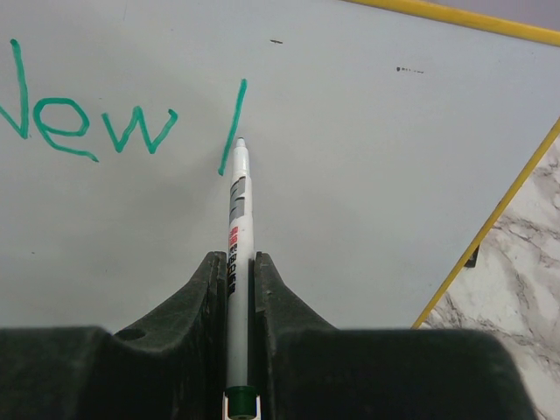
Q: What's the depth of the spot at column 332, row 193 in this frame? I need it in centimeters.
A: About 23.3 centimeters.
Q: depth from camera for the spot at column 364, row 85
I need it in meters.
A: Around 0.195 meters.
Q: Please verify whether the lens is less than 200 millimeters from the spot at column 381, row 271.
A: no
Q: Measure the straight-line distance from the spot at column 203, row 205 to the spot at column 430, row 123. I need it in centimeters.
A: Just about 13.6 centimeters.
